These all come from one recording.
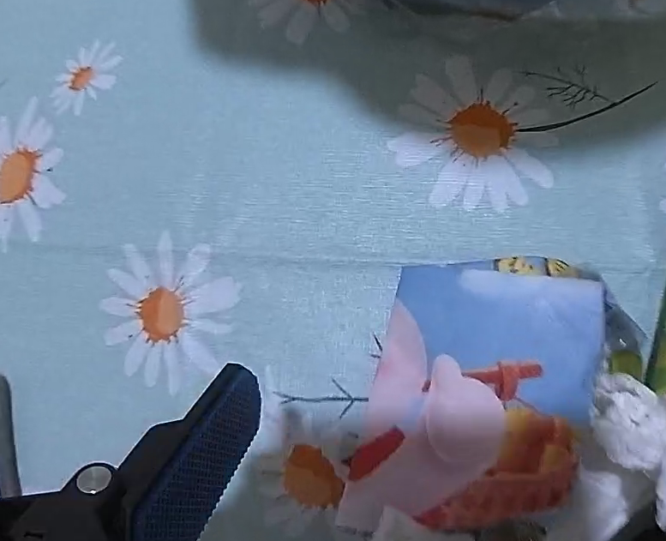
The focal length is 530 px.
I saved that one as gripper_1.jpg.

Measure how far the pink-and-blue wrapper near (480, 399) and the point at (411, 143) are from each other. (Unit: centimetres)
9.4 cm or so.
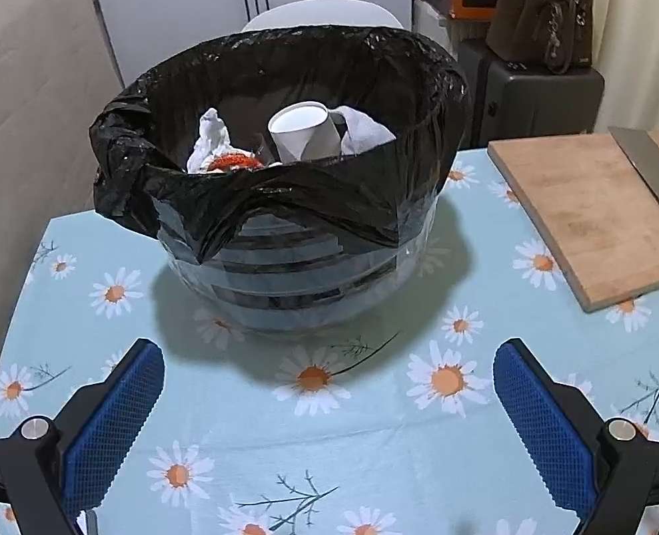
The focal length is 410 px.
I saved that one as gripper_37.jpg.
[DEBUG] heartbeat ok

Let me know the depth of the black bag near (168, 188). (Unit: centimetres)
Close to 20.1 cm.
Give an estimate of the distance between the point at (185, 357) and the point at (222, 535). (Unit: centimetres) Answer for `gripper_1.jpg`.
Looks like 6.2 cm.
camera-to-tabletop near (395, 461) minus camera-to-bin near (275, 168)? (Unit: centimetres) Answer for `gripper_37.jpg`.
That's about 8.5 cm.
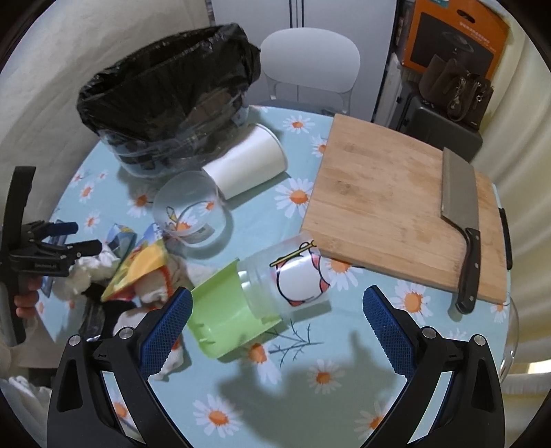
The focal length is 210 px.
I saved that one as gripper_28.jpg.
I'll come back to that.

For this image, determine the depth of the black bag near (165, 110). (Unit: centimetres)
Around 17.0 cm.
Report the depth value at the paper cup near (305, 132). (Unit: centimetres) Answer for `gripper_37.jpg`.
About 32.5 cm.
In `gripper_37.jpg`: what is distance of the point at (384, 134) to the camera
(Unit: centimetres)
Roughly 34.2 cm from the viewpoint.
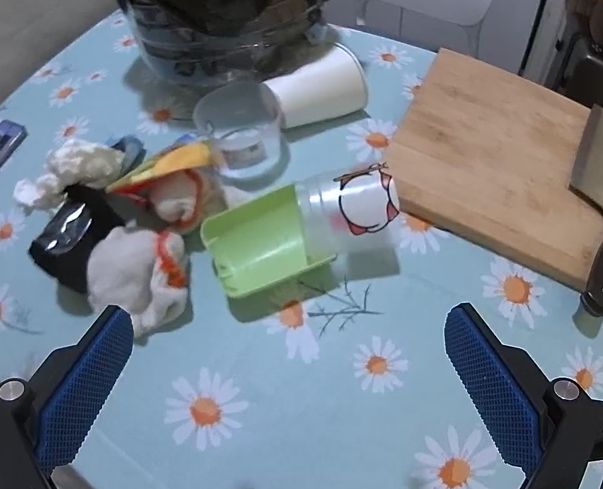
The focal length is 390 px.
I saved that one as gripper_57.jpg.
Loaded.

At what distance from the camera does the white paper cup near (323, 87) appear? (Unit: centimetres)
It's about 34.9 cm away.
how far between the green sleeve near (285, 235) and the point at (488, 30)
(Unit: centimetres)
It's about 131.1 cm.
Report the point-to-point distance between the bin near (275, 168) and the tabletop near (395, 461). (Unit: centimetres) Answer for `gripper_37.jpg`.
It comes to 21.5 cm.
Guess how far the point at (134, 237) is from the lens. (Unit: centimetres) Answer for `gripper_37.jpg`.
The point at (134, 237) sits about 43.1 cm away.
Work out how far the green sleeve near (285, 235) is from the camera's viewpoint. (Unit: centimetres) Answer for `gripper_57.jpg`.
Depth: 31.2 cm.
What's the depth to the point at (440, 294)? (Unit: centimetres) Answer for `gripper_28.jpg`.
Roughly 20.0 cm from the viewpoint.
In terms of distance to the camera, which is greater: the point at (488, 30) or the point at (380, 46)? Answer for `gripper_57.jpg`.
My answer is the point at (488, 30).
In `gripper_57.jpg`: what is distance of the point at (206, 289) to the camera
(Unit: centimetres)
Its depth is about 30.6 cm.
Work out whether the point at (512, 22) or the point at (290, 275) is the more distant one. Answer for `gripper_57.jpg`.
My answer is the point at (512, 22).
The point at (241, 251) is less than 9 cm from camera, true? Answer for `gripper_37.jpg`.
No
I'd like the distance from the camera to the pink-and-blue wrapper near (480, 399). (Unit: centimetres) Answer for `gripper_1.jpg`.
The pink-and-blue wrapper near (480, 399) sits about 13.3 cm away.
